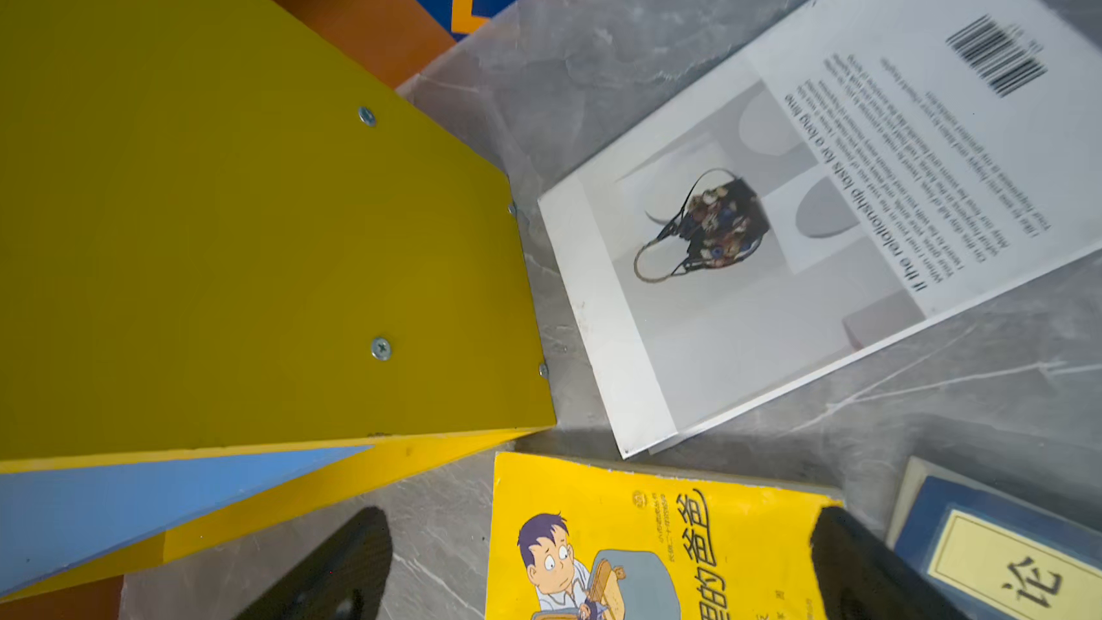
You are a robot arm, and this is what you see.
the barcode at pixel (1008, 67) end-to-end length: 36 mm
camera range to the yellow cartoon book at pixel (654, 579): 236 mm
